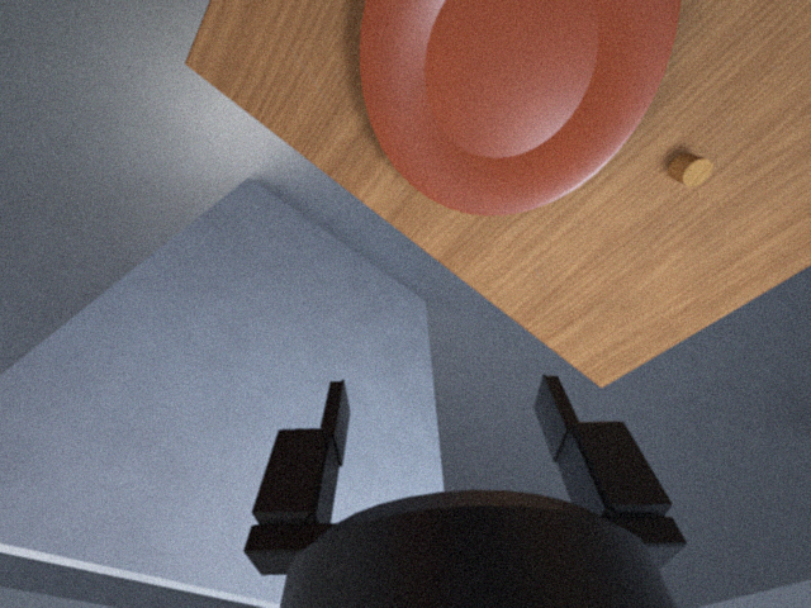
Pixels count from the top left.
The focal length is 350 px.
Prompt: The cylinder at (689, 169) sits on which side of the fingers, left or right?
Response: right

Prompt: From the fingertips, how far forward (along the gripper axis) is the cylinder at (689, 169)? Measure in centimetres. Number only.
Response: 24.2

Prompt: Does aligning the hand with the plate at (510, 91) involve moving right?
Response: yes

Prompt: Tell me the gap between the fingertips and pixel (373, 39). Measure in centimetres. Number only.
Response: 27.0

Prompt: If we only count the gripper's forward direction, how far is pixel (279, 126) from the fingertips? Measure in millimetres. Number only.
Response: 263

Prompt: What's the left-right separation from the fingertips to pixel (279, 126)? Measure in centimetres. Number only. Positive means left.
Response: 12.1

